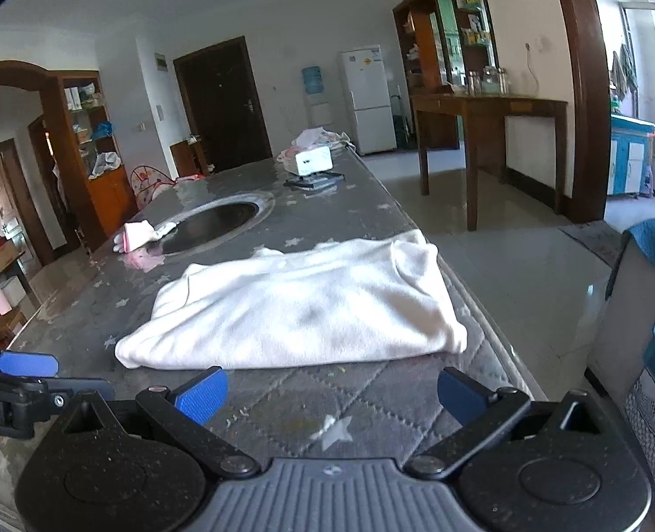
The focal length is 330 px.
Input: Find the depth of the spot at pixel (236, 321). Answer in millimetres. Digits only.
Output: 247
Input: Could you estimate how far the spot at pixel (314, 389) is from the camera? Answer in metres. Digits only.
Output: 0.208
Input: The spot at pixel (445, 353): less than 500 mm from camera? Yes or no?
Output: Yes.
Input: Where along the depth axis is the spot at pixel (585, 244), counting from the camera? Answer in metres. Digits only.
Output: 1.425
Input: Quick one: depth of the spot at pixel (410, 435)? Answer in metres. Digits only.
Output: 0.163
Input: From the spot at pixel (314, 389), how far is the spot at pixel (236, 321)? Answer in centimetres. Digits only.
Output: 8.4
